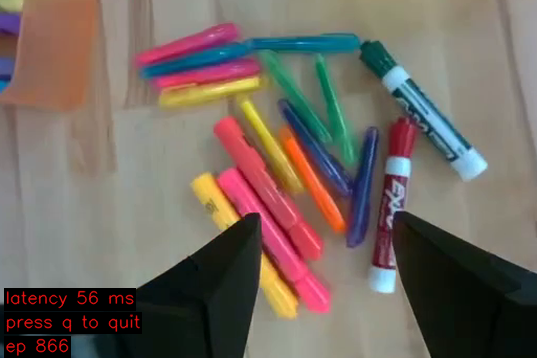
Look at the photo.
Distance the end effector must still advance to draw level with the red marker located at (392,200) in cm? 11.7
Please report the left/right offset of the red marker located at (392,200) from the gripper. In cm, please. right 5.2
